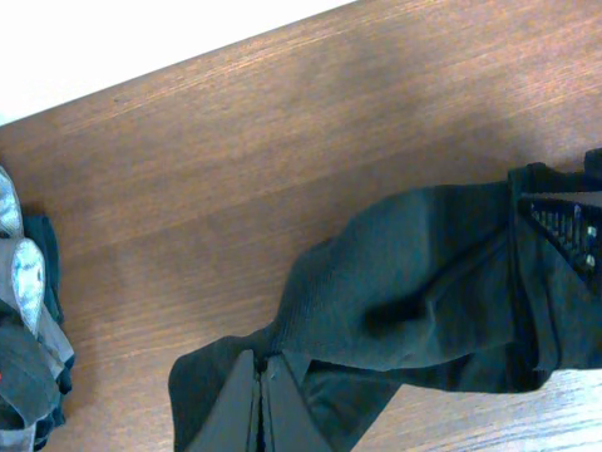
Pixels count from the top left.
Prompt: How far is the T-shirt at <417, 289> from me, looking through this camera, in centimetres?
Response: 30.8

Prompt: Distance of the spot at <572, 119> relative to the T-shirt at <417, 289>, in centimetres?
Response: 20.2

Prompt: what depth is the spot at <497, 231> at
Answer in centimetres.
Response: 32.6

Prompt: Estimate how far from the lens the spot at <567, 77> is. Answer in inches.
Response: 14.3

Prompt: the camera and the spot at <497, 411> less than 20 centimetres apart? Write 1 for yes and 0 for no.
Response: 0

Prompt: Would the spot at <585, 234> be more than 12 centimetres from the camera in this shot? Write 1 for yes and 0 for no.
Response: 1

